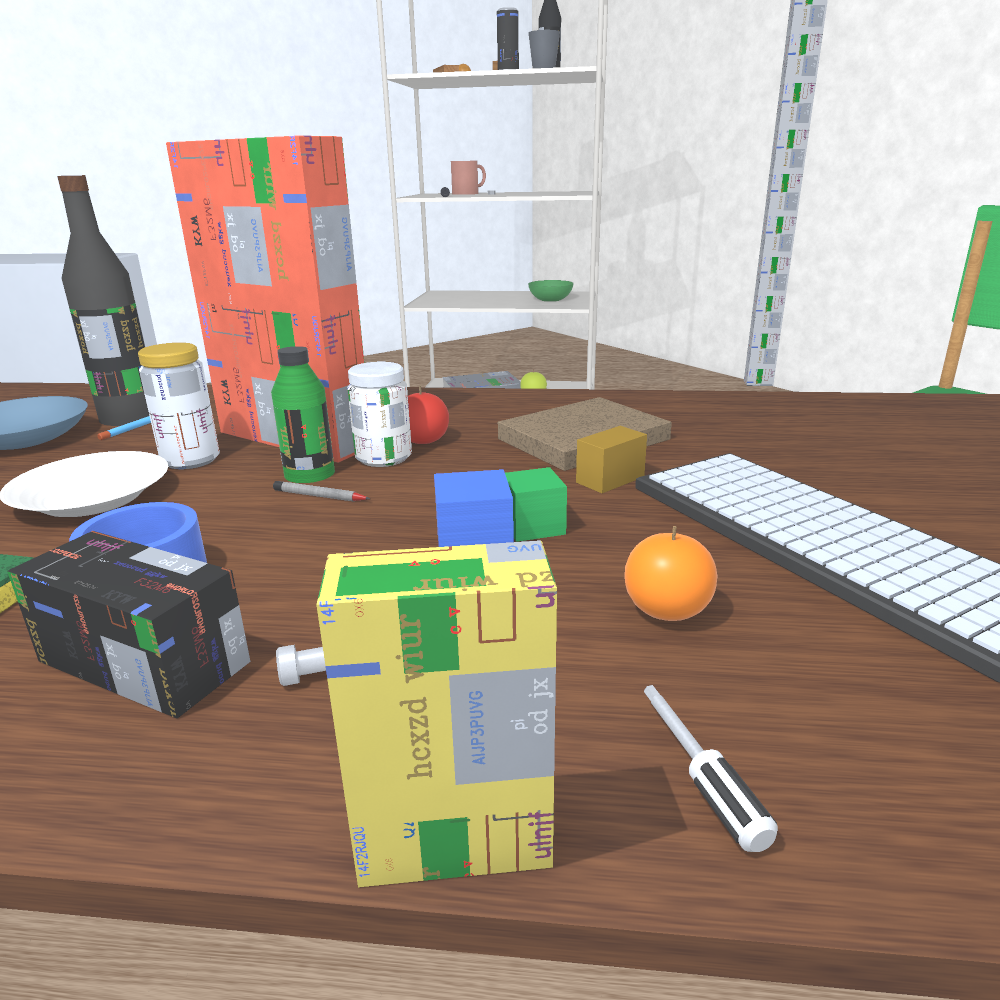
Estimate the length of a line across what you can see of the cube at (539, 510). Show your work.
True size ≈ 6.3 cm
Opposite edges: (534, 469), (543, 537)
Apparent size = sqrt((543 - 534)^2 + (537 - 469)^2) = 69 px
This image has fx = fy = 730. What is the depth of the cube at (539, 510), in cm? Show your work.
Depth = focal length * true size / apparent size = 730 * 6.3 / 69 = 66.7 cm
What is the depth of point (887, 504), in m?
0.703
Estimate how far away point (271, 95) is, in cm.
331.9
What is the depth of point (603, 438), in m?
0.745
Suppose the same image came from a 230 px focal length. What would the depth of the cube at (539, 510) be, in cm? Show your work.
Depth = focal length * true size / apparent size = 230 * 6.3 / 69 = 21.0 cm
